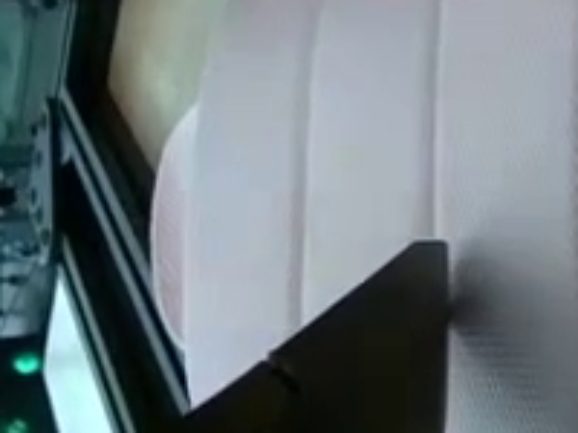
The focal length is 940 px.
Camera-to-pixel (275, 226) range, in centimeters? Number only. 14.1
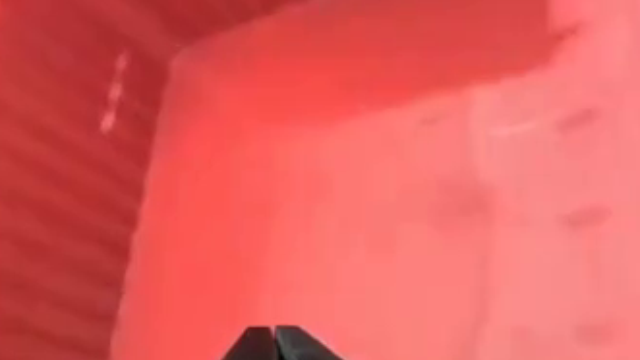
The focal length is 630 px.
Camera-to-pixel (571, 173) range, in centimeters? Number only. 39.3
